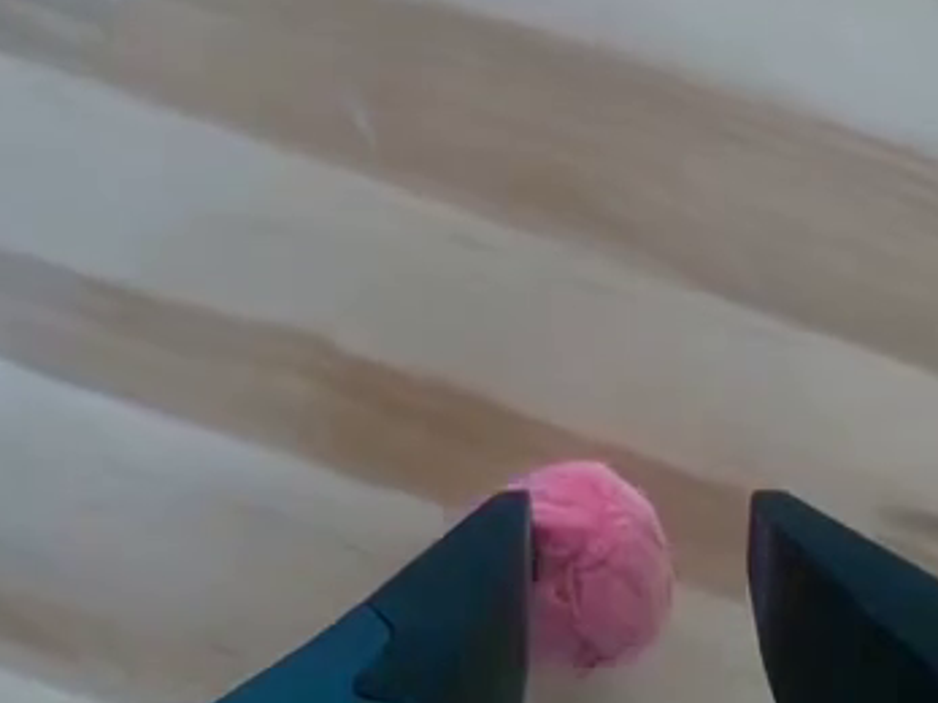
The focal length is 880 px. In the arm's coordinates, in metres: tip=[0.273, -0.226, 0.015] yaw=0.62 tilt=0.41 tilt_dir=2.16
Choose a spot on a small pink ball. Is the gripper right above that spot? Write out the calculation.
Small pink ball: at (601, 552)
Going straight down, the gripper lands at: (642, 515)
Error right in the picture: about -0.006 m
Error up in the picture: about -0.005 m
Picture right, in the arm's axes = (cos(yaw), sin(yaw)) = (cos(0.62), sin(0.62)) = (0.814, 0.581)
Picture up, in the arm's axes = (-sin(yaw), cos(yaw)) = (-0.581, 0.814)
Move = error right * picture right + error up * picture up = -0.006 * (0.814, 0.581) + (-0.005) * (-0.581, 0.814) = (-0.002, -0.008) m
Goal = tip + move = (0.273, -0.226) + (-0.002, -0.008) = (0.271, -0.234) m
Distance to move = sqrt((-0.002)^2 + (-0.008)^2) = 0.008 m
Lined up (within 0.02 m)? 0.008 < 0.02, so yes
